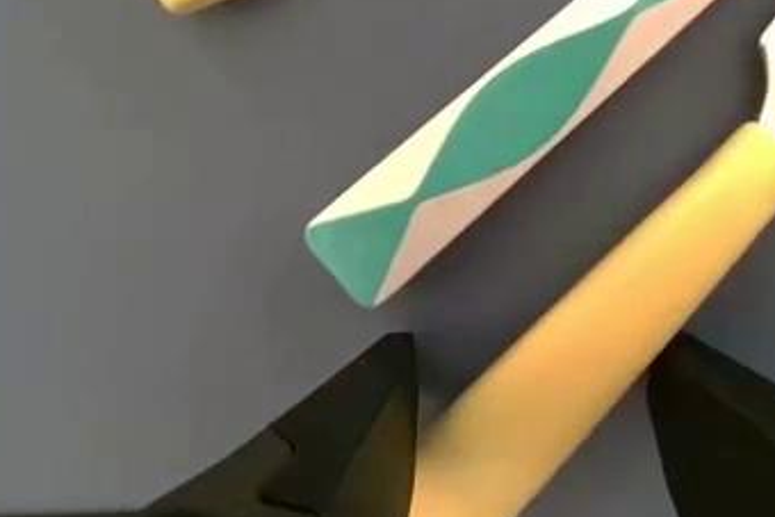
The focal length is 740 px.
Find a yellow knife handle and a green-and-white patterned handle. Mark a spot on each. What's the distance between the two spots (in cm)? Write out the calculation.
Yellow knife handle: at (630, 315), depth ~ 9.1 cm
Green-and-white patterned handle: at (596, 67), depth ~ 8.5 cm
Offset across the image ~ 3.0 cm
Depth offset = 9.1 - 8.5 = 0.6 cm
Total distance = sqrt(offset across the image**2 + depth offset**2) = sqrt(3.0**2 + 0.6**2) = 3.1 cm
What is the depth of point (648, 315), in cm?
9.1
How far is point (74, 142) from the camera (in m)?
0.105
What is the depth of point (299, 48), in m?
0.097
